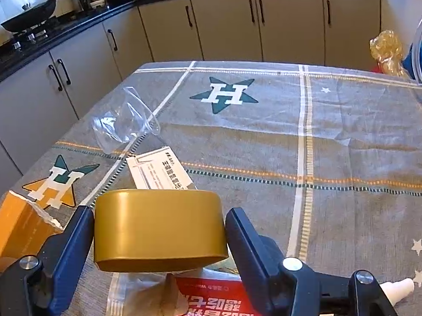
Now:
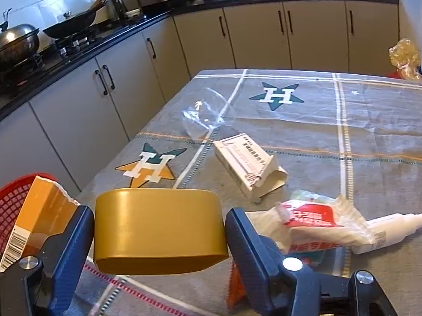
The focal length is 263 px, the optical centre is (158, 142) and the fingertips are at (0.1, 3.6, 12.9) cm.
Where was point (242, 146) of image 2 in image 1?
[161, 165]
